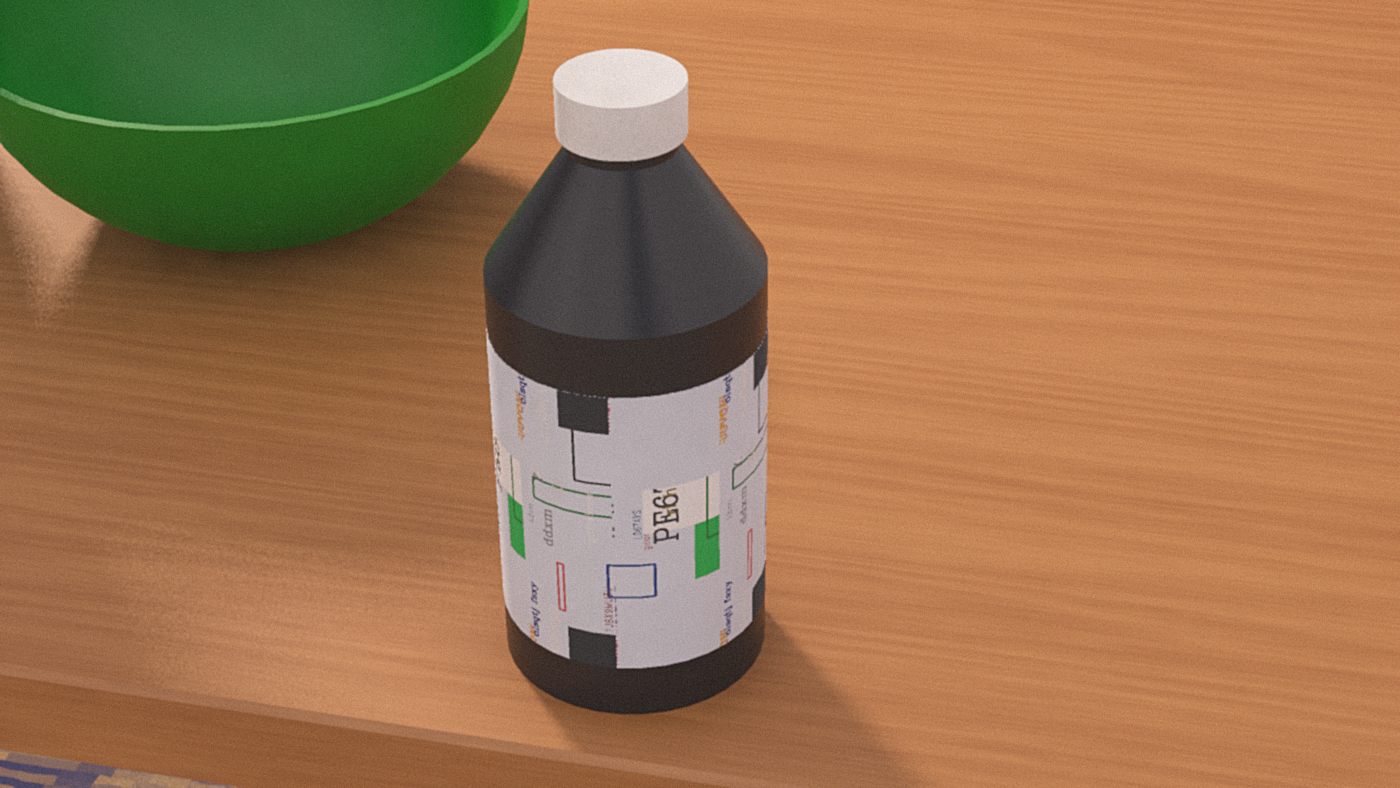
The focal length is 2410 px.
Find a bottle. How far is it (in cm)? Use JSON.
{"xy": [629, 404], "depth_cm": 54.5}
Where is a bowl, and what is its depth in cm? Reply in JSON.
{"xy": [245, 84], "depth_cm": 86.3}
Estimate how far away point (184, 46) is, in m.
0.861
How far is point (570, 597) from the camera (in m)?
0.579
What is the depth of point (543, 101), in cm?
87.8
